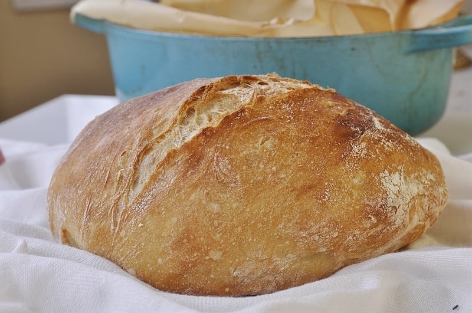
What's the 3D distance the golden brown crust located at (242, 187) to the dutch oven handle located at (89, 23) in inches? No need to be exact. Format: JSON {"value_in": 12}
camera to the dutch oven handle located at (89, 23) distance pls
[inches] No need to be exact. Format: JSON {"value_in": 28}
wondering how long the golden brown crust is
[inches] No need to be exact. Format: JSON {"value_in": 9}
